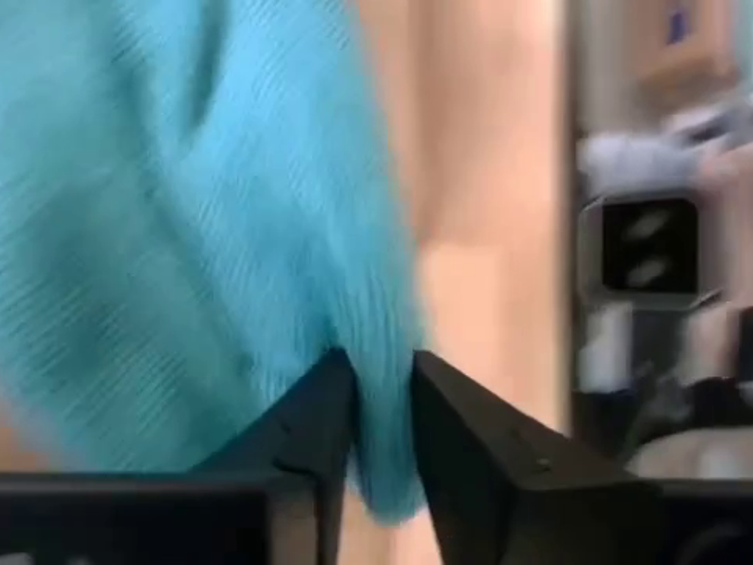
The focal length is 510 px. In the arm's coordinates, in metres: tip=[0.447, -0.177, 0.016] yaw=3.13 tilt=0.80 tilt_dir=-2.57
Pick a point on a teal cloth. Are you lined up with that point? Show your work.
Teal cloth: at (369, 339)
Where the gripper would land if lowered vertically: (306, 366)
Gap right in the image ≈ -0.009 m (measured in the arm's xy plane; from this camera angle, the point appears right of the landing spot)
Gap up in the image ≈ 0.008 m
Image right, in the arm's axes = (cos(yaw), sin(yaw)) = (cos(3.13), sin(3.13)) = (-1.000, 0.012)
Image up, in the arm's axes = (-sin(yaw), cos(yaw)) = (-0.012, -1.000)
Move = gap right × image right + gap up × image up = -0.009 × (-1.000, 0.012) + 0.008 × (-0.012, -1.000) = (0.009, -0.008) m
Goal = tip + move = (0.447, -0.177) + (0.009, -0.008) = (0.456, -0.185) m
Length of the move = √(0.009² + (-0.008)²) = 0.012 m
Lined up (within 0.02 m)? 0.012 < 0.02, so yes
